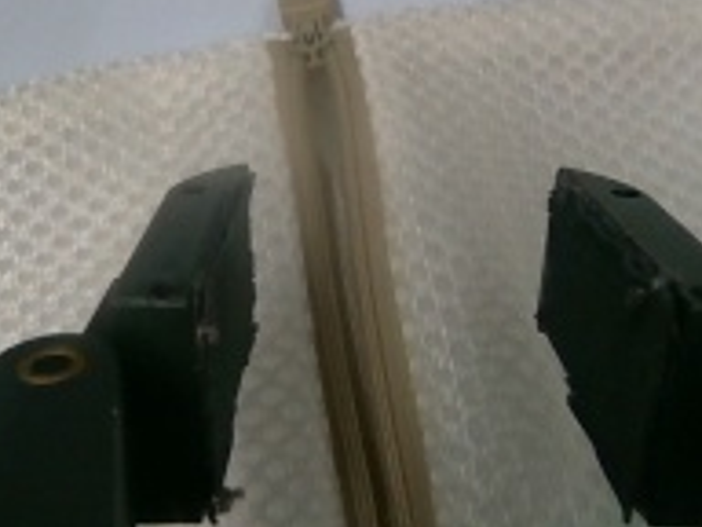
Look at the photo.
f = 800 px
> Check which of the surface at [495, 1] and the surface at [9, 488] is farther from the camera.
The surface at [495, 1] is further away.
> Checking: how far is the surface at [63, 1] from the surface at [495, 1]? (Unit: centimeters) A rough figure will do.
It comes to 9 cm.
> Calculate the distance from the surface at [276, 188] to the surface at [513, 298]. (Unit: centimeters) A rough figure will do.
About 5 cm apart.
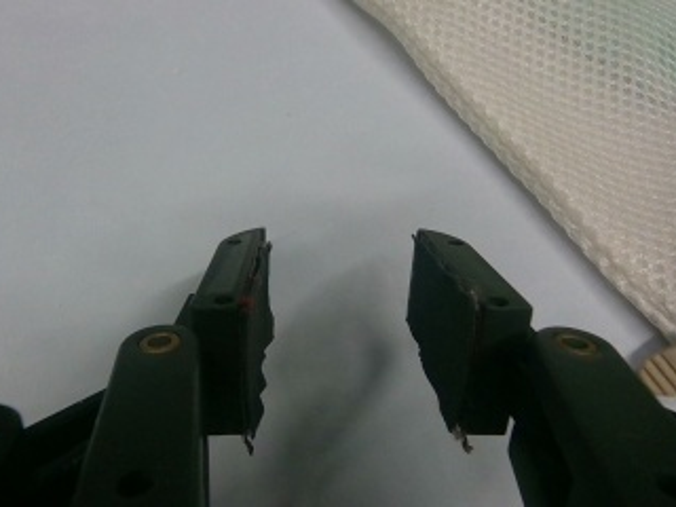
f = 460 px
> Check which of the surface at [512, 275] and the surface at [229, 341] is farther from the camera.
The surface at [512, 275] is further away.
> Checking: how far is the surface at [332, 108] from the surface at [478, 79]? (Unit: centimeters) A rough figure will do.
It comes to 5 cm.
> Calculate the distance from the surface at [229, 341] to the surface at [512, 275]. (Unit: centimeters) A rough figure will do.
About 9 cm apart.
